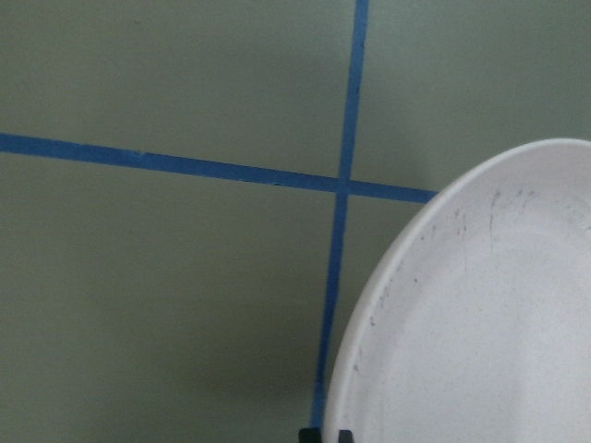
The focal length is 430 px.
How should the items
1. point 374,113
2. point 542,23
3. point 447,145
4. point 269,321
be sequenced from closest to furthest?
point 269,321 → point 374,113 → point 447,145 → point 542,23

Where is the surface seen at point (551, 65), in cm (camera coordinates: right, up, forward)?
(21.4, 13.3, 35.8)

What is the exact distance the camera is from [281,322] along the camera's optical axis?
28.1cm

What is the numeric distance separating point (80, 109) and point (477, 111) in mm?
278

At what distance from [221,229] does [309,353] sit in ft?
0.338

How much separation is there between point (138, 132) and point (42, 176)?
0.057 m

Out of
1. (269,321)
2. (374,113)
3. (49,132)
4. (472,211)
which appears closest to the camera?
(472,211)

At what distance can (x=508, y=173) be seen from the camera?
0.607 ft

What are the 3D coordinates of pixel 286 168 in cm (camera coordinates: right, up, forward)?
(-0.6, 3.7, 28.2)

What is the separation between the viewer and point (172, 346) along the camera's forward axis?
0.849 ft

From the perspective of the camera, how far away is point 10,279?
0.231 m

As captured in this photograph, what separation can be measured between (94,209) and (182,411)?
0.431 ft

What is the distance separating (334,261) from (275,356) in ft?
0.243

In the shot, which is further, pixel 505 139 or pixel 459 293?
pixel 505 139

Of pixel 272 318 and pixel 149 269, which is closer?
pixel 149 269

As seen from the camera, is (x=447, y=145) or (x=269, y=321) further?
(x=447, y=145)

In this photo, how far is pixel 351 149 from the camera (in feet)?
0.975

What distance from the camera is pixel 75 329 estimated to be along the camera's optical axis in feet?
0.793

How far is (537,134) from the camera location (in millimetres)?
353

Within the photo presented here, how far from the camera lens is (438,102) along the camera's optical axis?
1.048ft

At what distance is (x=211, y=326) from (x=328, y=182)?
12.1 centimetres

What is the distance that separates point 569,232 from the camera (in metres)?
0.217

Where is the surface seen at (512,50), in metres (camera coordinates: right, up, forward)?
(0.173, 0.139, 0.343)
